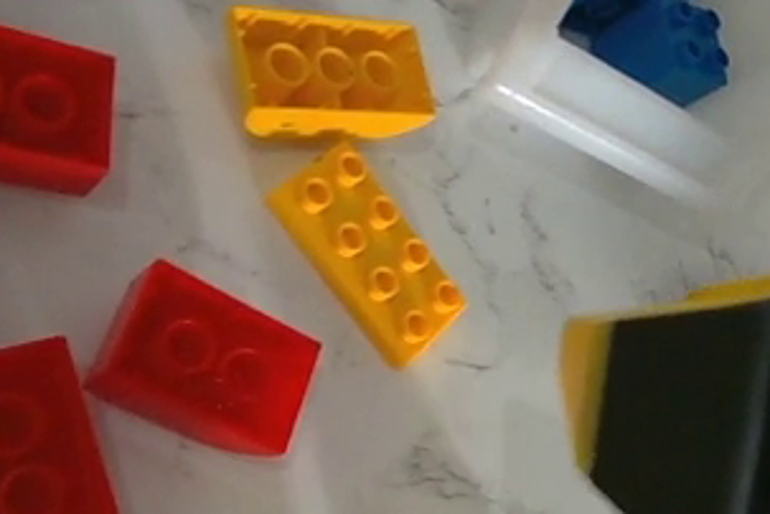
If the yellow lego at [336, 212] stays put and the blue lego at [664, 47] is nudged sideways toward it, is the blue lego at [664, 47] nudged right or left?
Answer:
left
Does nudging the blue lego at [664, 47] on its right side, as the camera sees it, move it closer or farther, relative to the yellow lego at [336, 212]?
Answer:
closer
